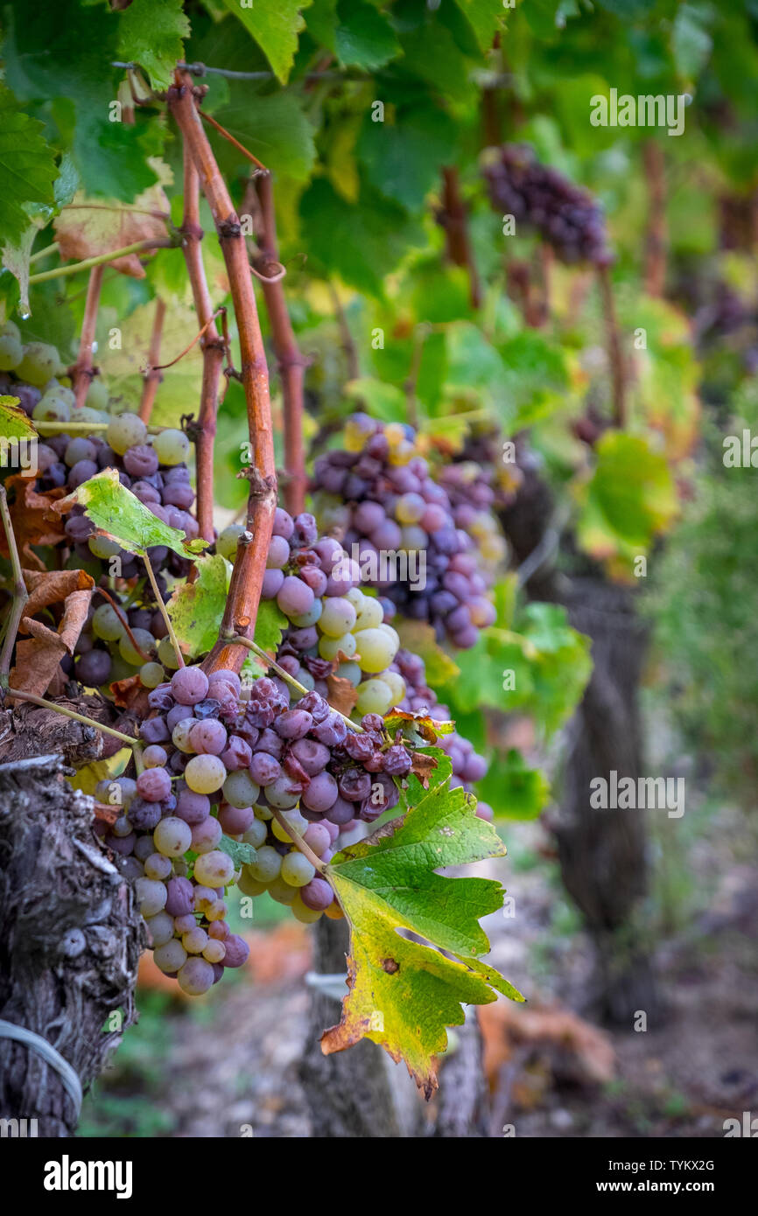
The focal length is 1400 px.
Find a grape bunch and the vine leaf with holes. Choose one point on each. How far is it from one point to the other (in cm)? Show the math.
Grape bunch: pixel (246, 800), depth: about 47.8 cm
Vine leaf with holes: pixel (424, 909), depth: about 49.3 cm
Offset across the image: about 7.3 cm
Depth offset = 49.3 - 47.8 = 1.5 cm
Total distance = sqrt(offset across the image^2 + depth offset^2) = sqrt(7.3^2 + 1.5^2) = 7.5 cm
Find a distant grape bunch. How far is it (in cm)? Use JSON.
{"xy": [402, 526], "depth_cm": 68.4}
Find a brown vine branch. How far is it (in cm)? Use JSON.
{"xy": [251, 380], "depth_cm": 53.6}
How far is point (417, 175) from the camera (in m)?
0.86
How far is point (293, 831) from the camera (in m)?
0.49
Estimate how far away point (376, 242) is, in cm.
89.3
